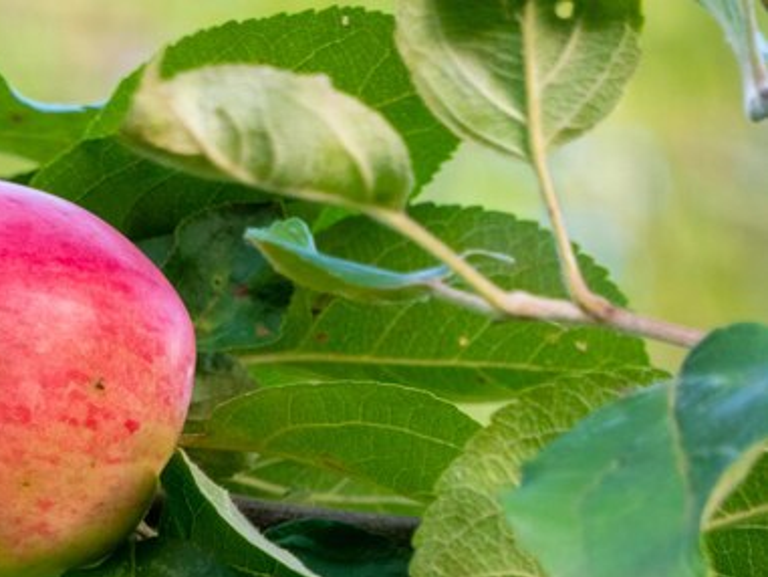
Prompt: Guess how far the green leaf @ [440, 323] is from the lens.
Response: 19.5 in

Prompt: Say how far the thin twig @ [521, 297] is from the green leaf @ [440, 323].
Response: 4.2 in

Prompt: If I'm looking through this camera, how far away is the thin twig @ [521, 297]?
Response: 15.3 in

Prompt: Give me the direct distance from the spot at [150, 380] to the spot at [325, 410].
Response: 1.3 in

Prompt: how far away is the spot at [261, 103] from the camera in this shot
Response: 14.7 in

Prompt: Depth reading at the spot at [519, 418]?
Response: 14.9 in

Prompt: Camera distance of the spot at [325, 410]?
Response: 17.3 in

